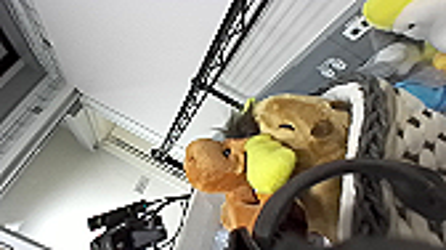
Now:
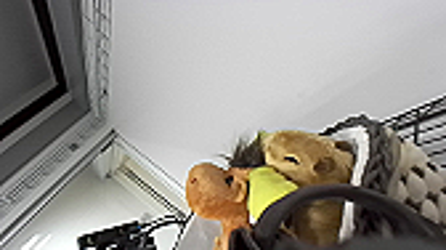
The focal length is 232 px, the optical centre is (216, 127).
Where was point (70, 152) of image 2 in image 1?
[35, 115]
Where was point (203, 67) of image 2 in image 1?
out of view
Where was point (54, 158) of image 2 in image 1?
[19, 122]
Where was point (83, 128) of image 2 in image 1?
[43, 91]
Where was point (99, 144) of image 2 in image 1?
[65, 105]
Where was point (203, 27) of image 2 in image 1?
out of view
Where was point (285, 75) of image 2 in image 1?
out of view
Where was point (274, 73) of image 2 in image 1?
out of view
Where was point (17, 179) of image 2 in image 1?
out of view
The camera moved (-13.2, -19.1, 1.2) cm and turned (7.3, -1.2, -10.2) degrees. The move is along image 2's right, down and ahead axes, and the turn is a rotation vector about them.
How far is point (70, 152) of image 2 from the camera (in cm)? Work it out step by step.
Same point in image 1: (35, 115)
Lens distortion: small
Without the rotation = (35, 115) rotated by (-7.3, 1.2, 10.2) degrees = (46, 114)
Disparity in y = 114 - 152 = -38 px
Pixels from centre = 114 - 127 = -13 px
Depth = (focal length * move down - pixels from centre * move ahead) / disparity = (232 * (-19.1) - (-13) * 1.2) / (-38) = (-4431.2 - (-15.6)) / (-38) = -4415.6 / (-38) = 116.2 cm
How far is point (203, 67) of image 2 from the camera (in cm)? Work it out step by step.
Same point in image 1: out of view, so can't triangulate
Depth: about 65.5 cm
